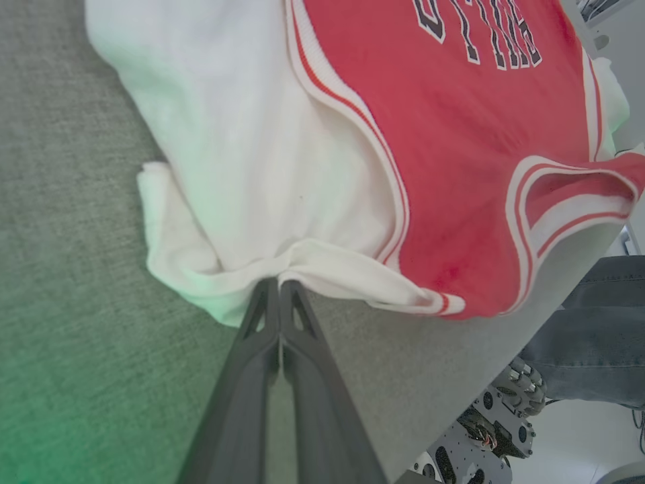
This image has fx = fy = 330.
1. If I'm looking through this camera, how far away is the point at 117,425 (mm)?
75
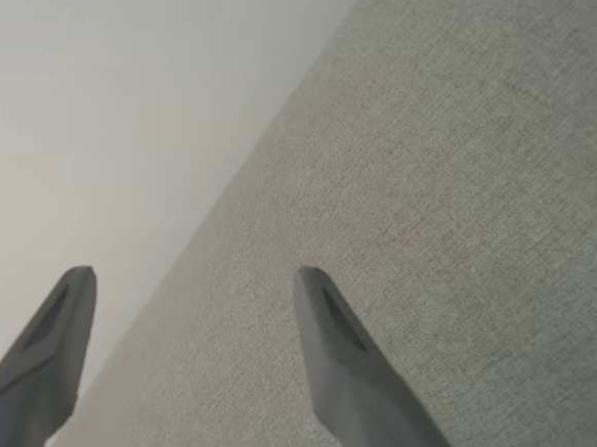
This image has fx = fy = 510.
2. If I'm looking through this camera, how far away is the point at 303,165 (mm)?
319
